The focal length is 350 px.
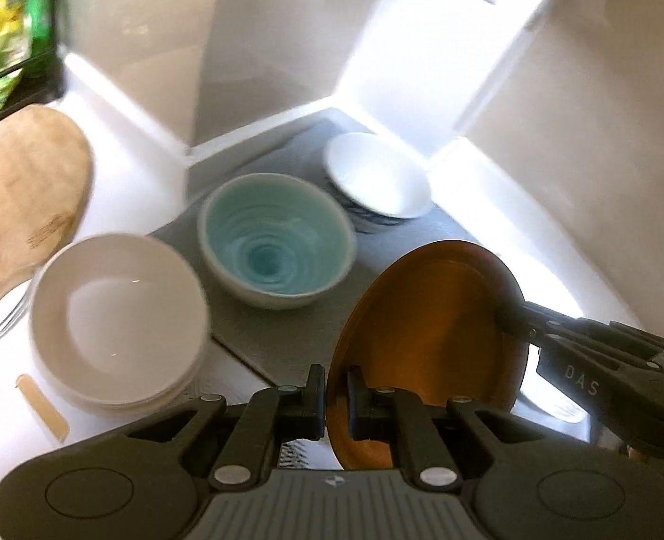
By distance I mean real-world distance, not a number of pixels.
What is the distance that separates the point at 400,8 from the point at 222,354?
0.392m

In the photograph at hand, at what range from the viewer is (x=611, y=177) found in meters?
0.395

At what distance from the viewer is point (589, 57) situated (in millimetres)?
323

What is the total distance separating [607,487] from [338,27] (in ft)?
1.269

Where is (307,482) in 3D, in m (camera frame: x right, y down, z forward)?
(-0.005, 0.039, 0.058)

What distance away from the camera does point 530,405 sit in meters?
0.322

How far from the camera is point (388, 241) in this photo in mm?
370

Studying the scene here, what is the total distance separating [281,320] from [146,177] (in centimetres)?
19.7

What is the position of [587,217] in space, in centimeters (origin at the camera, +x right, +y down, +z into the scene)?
(39.6, -8.9, 45.3)

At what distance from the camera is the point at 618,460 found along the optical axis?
0.051 m

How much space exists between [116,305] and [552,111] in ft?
1.846

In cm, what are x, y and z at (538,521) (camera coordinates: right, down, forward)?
(3.4, 4.1, 4.1)

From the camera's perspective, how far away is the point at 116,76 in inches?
11.98

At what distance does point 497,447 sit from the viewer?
65 millimetres

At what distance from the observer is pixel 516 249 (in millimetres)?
460

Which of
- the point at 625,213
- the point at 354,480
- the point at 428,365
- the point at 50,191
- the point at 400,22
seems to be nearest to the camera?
the point at 354,480

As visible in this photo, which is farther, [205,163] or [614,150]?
[614,150]

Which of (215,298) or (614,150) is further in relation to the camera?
(614,150)

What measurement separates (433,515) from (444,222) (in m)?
0.400

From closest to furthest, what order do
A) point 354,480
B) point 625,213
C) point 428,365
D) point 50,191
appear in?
point 354,480 → point 428,365 → point 50,191 → point 625,213

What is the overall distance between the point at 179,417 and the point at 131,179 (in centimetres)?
30.3

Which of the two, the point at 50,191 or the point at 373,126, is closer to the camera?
the point at 50,191

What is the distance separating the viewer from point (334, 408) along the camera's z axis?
0.479 ft
